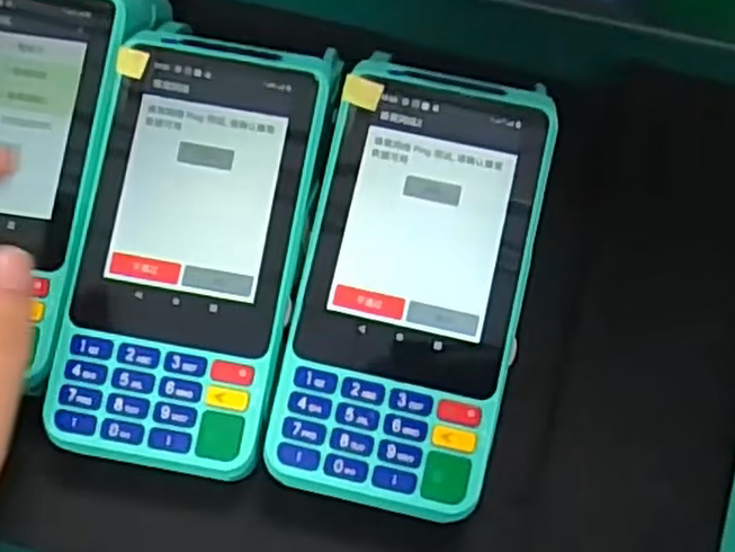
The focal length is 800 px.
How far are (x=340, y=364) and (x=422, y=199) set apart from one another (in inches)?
2.45

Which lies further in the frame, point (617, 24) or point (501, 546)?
point (617, 24)

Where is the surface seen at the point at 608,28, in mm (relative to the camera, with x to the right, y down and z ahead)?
(118, -121, 396)

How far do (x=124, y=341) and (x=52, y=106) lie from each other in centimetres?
8.9

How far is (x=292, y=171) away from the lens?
0.903ft

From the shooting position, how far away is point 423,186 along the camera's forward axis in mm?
275

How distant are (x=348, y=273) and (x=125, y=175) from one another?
0.277 ft

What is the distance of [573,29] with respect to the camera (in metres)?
0.386

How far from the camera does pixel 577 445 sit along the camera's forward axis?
294mm

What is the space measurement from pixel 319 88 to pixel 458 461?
134 millimetres

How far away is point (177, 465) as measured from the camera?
0.264 m

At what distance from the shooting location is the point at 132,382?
0.266 metres

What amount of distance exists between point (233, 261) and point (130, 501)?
93 mm

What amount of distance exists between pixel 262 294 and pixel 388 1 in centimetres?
18.5

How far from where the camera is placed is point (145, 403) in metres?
0.265

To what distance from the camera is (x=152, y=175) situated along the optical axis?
0.909 feet

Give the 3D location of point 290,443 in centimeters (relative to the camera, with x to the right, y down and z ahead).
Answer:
(-2.5, 5.4, 26.1)

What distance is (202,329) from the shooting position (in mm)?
270

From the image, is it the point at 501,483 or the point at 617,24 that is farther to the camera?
the point at 617,24

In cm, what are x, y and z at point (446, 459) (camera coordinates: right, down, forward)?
(2.5, 5.9, 25.9)
